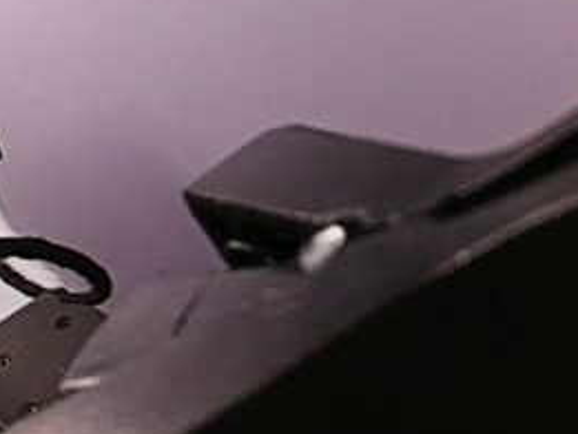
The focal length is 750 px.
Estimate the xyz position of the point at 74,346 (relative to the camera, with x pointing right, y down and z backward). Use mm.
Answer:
(-75, 44, -251)

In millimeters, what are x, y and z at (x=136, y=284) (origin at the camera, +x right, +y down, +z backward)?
(-160, 71, -775)

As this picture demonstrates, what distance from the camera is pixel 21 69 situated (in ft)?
2.276

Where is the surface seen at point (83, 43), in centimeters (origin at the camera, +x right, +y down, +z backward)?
(-20.4, -16.1, -70.1)

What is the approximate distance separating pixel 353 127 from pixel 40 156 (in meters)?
0.323

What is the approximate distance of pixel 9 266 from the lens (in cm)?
35.6

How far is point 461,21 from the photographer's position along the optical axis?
2.560 feet

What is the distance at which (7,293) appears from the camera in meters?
0.350

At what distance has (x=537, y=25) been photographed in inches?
31.50

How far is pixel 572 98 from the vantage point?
2.722ft

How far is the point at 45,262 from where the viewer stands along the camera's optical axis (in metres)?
0.364

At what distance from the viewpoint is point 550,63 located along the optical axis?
81.5 cm

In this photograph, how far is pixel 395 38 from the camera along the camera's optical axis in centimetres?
76.9
